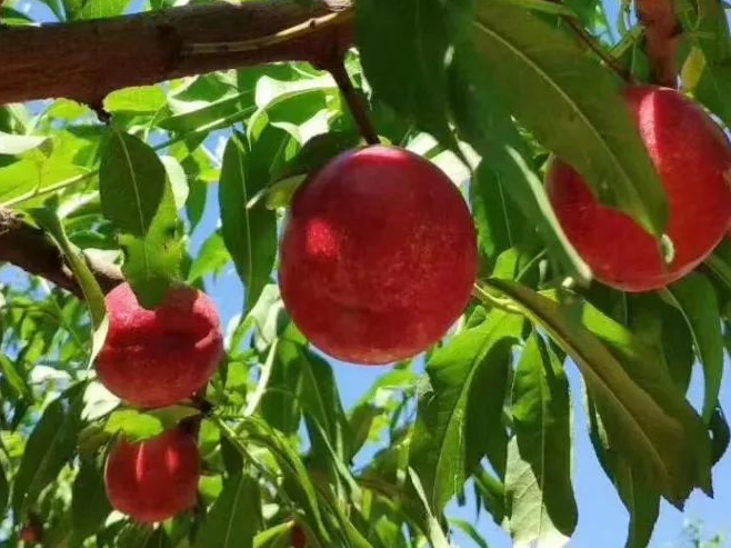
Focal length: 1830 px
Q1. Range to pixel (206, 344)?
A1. 800mm

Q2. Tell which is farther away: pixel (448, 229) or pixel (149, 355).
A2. pixel (149, 355)

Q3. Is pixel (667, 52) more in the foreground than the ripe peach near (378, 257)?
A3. no

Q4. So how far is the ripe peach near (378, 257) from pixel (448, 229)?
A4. 25mm

